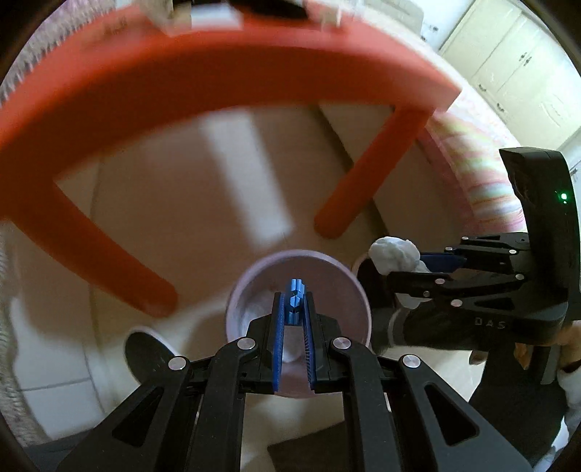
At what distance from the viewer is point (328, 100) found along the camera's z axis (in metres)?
0.119

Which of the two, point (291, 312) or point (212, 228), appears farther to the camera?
point (212, 228)

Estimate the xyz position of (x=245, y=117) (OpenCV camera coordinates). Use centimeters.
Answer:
(-16.8, -44.9, 67.8)

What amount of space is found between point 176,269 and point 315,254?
0.328 m

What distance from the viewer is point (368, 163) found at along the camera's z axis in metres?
0.367

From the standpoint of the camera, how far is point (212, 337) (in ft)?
1.406

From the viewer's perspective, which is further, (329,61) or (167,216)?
(167,216)

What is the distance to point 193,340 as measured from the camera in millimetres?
414

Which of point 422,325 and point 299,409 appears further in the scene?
point 299,409

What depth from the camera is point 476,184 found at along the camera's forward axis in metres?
0.267

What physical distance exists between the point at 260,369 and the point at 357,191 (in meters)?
0.416

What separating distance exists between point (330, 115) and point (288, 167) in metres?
0.247

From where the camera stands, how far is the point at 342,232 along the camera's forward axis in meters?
0.570

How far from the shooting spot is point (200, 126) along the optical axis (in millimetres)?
620

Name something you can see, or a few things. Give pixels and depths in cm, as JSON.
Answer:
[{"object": "pink waste bin", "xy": [251, 279], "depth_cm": 30.2}]

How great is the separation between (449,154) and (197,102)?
0.389 metres

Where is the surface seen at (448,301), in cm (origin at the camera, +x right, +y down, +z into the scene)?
(9.7, 3.4, 11.2)

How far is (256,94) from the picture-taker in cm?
9.4
